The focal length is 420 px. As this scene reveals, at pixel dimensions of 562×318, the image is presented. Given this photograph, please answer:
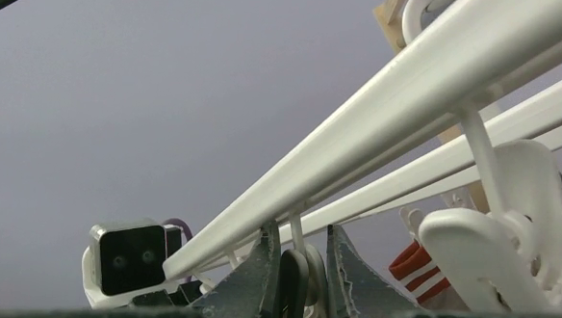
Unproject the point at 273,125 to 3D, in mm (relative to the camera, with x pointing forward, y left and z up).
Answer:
(726, 11, 56)

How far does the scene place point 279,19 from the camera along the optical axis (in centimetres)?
71.7

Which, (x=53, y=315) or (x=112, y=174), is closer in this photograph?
(x=53, y=315)

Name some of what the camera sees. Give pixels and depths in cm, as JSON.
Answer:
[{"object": "white clip", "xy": [303, 290], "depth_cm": 11.7}]

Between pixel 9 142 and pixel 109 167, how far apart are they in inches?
6.41

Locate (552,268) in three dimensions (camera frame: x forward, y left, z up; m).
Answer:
(0.101, -0.071, -0.028)

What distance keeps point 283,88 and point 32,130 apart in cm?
42.0

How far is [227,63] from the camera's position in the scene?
719 millimetres

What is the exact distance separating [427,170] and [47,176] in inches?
27.67

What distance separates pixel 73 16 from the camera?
0.711m

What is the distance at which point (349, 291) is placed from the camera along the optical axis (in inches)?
3.33

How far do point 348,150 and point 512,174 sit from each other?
0.052 m

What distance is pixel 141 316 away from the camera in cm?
3.4

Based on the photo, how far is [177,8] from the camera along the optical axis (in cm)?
71.3

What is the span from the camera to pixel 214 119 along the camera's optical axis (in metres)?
0.723

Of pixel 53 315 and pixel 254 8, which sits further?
pixel 254 8

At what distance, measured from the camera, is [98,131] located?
72.0cm

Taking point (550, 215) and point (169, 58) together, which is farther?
point (169, 58)
